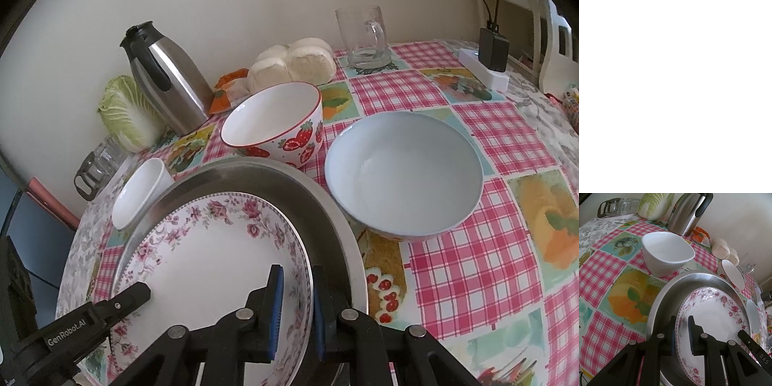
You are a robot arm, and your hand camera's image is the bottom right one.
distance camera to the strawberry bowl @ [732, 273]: 0.27 m.
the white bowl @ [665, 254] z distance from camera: 0.24 m.
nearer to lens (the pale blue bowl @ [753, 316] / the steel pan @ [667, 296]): The steel pan.
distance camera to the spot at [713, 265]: 0.31 m.
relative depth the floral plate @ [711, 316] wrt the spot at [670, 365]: 0.08 m.
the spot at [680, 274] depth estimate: 0.14 m.
